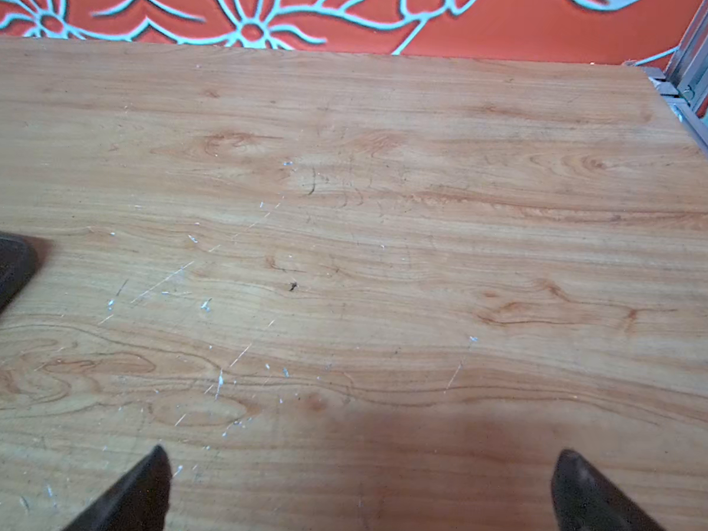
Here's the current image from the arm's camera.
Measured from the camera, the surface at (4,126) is 12.6 inches away.
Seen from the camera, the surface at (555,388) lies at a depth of 7.3 inches.
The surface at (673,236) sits 9.6 inches from the camera.
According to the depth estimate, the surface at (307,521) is 6.2 inches from the camera.
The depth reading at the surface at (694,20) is 14.5 inches.
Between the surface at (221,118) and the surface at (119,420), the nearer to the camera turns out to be the surface at (119,420).
